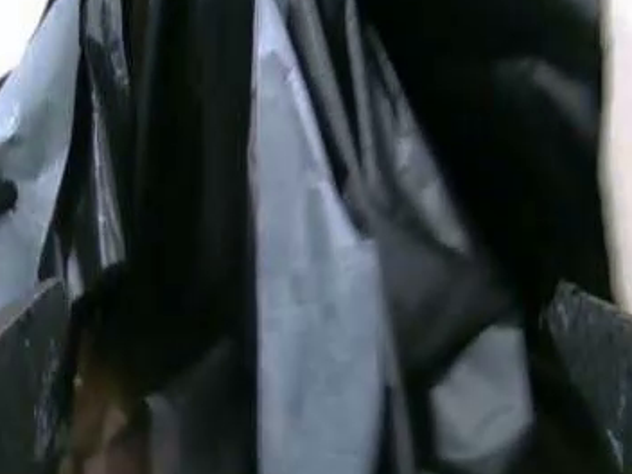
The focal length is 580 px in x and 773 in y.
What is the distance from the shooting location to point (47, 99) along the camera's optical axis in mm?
219

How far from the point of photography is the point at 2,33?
36.7cm

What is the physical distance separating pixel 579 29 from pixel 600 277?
71 mm

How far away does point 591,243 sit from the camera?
23.3 cm

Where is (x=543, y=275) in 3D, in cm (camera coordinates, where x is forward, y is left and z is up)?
(23.8, -8.7, -1.2)

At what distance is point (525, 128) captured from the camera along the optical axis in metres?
0.231

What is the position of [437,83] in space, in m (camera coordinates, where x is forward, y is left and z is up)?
(0.239, -0.046, 0.045)

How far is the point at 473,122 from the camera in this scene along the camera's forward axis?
0.779ft

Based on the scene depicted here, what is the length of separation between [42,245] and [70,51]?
59mm

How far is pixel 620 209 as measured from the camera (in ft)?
1.019

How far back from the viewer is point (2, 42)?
0.369 meters

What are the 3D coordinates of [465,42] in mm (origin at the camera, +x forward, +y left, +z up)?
(233, -56, 55)

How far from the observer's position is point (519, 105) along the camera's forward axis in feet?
0.754

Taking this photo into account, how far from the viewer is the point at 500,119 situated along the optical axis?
0.767 ft
